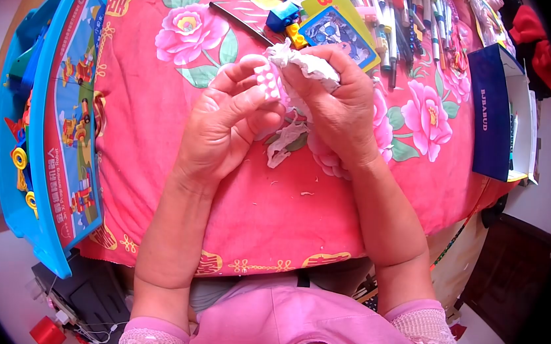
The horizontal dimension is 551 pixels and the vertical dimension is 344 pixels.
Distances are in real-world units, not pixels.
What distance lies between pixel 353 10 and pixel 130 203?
15.37 inches

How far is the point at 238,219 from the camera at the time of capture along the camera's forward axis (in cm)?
23.3

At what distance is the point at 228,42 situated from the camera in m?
0.201

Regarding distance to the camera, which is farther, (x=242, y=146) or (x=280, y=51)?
(x=242, y=146)

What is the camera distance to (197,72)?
0.676ft

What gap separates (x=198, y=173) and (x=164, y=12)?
0.792 ft

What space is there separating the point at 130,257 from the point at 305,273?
0.353 metres

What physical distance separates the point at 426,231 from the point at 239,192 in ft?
1.065

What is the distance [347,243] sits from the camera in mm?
258

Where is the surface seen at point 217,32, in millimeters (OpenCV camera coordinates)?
(-68, -169, 196)

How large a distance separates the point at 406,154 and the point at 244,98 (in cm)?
22.1

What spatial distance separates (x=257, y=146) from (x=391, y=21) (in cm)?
25.5

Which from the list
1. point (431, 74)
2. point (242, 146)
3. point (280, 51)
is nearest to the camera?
point (280, 51)

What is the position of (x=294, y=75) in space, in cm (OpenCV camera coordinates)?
(1.7, -7.8, 15.1)

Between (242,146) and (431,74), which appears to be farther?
(431,74)

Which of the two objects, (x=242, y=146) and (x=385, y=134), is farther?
(x=385, y=134)

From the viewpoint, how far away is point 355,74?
14.0 cm

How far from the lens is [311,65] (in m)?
0.134

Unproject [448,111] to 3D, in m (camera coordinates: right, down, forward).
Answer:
(0.284, -0.089, 0.226)

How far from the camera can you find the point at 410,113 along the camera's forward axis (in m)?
0.221

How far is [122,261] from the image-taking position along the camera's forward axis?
0.825 feet

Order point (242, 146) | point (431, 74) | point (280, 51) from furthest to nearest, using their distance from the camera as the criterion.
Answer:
1. point (431, 74)
2. point (242, 146)
3. point (280, 51)

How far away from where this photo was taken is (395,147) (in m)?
0.234
